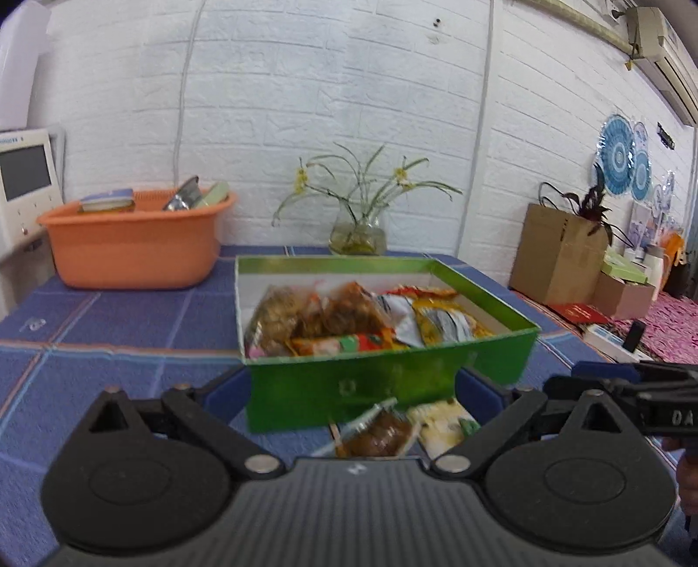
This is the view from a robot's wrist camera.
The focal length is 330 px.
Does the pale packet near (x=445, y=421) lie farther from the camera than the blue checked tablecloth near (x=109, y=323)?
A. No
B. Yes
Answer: A
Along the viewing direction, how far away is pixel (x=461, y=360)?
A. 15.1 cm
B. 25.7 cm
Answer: B
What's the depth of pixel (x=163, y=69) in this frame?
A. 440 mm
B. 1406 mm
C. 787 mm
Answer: A
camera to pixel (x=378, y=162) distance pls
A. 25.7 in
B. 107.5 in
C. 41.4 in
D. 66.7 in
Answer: A
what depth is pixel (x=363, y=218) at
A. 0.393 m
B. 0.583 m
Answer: B
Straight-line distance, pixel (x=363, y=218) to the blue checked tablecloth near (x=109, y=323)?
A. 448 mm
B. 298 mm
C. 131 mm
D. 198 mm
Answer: A
